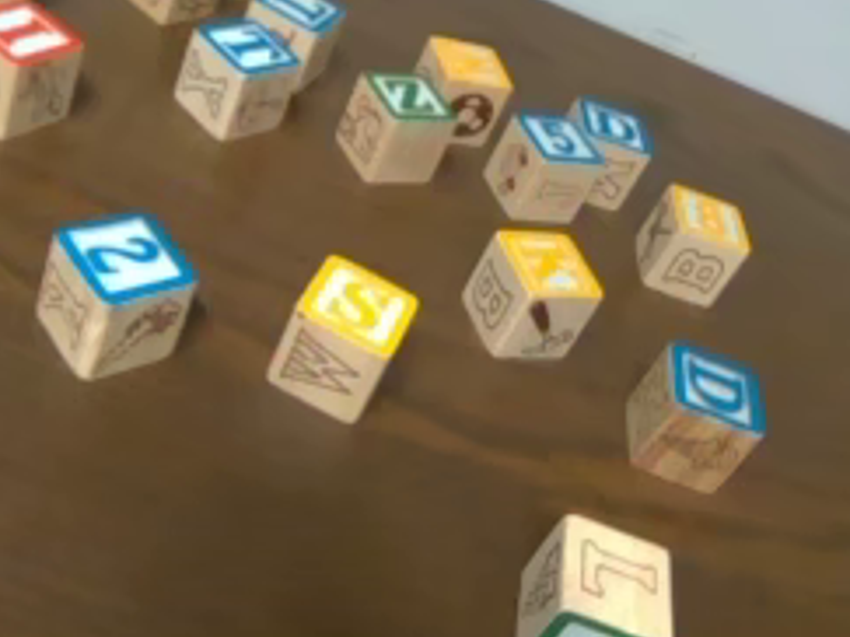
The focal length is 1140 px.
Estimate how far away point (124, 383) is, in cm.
31.3
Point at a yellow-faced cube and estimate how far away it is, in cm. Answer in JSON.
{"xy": [355, 313], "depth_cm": 31.9}
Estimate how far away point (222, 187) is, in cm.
39.2
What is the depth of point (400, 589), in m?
0.29
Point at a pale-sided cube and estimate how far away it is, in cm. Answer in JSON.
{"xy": [120, 278], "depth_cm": 29.7}
